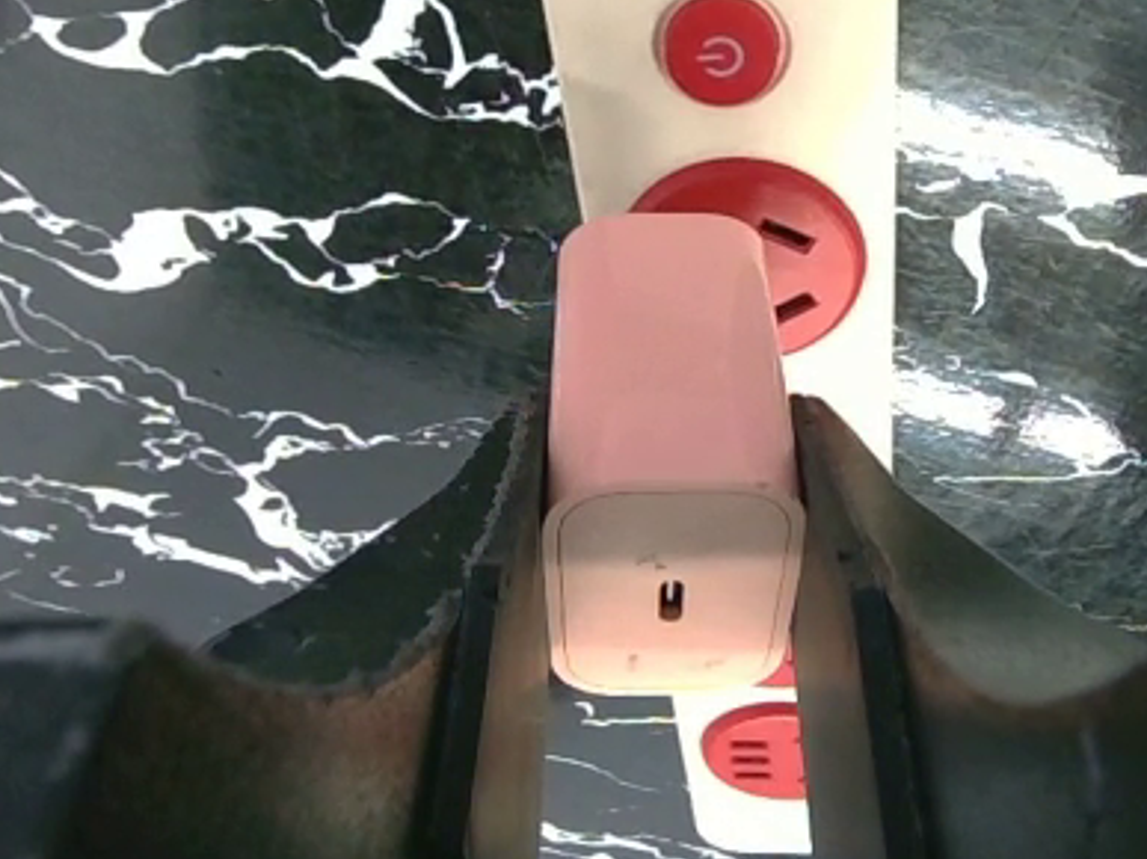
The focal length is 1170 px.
(1) the pink plug located at (x=674, y=516) broader than 0.6 in
a: No
b: Yes
Solution: b
(2) I'd like to know which is nearer the camera: the pink plug located at (x=674, y=516) or the switch located at (x=721, y=37).
a: the switch
b: the pink plug
Solution: b
(3) Estimate the physical length of the pink plug located at (x=674, y=516) from the picture.
a: 4.7 in
b: 2.3 in
c: 3.3 in
d: 6.8 in
Solution: b
